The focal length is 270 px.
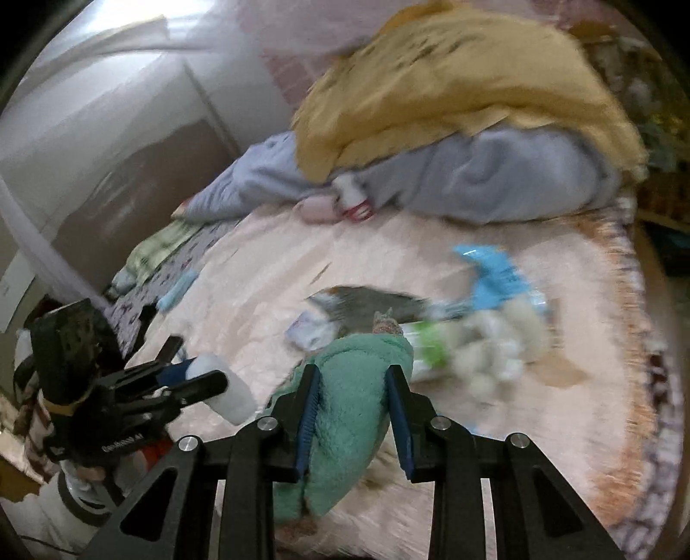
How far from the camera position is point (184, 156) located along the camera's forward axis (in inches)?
55.65

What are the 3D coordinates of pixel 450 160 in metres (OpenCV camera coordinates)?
(0.148, -0.210, 0.324)

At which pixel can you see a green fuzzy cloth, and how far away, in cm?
(349, 409), 10.2 cm

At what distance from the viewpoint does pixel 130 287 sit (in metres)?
1.059

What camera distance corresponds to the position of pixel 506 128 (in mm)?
233

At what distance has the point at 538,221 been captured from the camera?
301mm

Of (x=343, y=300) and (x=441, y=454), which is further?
(x=343, y=300)

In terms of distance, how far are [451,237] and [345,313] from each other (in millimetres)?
213

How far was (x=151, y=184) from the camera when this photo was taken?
126.8 cm

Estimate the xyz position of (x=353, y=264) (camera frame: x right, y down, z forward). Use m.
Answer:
(0.010, -0.068, 0.448)

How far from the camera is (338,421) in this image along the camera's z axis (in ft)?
0.329

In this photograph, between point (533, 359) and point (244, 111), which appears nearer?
point (533, 359)

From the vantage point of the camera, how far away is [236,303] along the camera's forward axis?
1.642 ft

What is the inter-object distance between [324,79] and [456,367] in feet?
2.144

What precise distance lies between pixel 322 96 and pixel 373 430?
61.9 centimetres

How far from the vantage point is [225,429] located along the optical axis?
0.995ft

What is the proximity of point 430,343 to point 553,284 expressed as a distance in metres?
0.170

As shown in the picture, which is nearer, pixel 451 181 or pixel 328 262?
pixel 451 181
